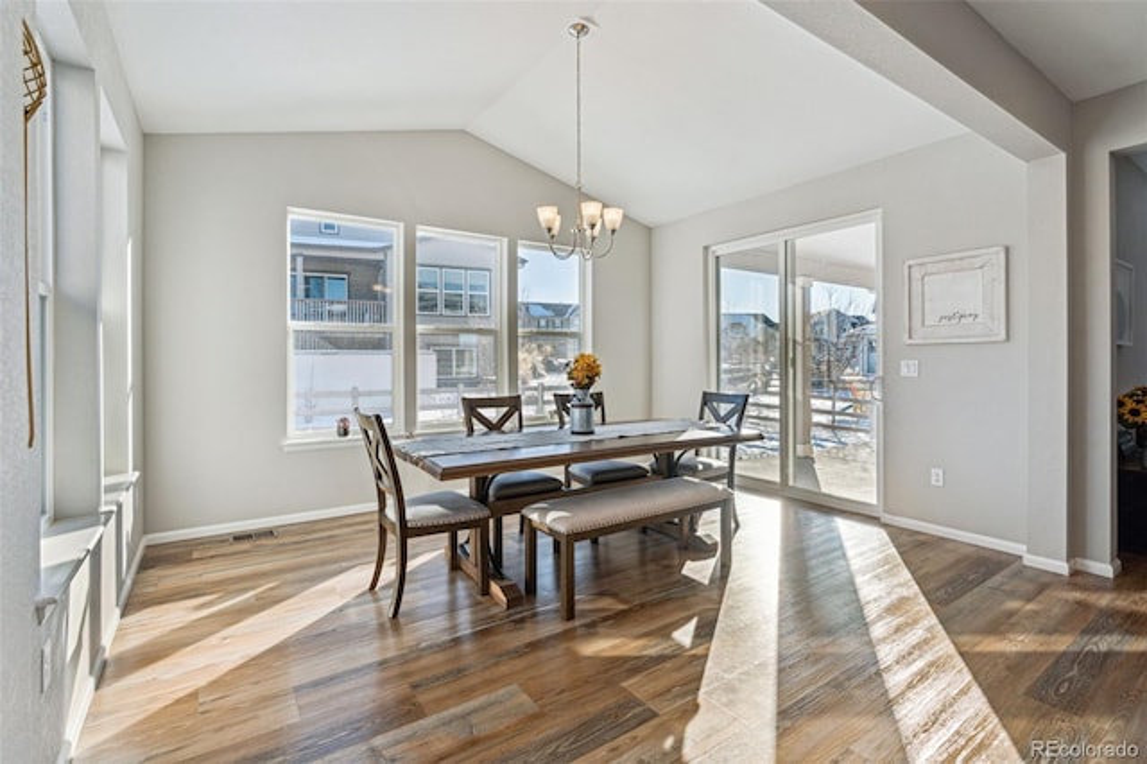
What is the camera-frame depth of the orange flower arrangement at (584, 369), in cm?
333.3
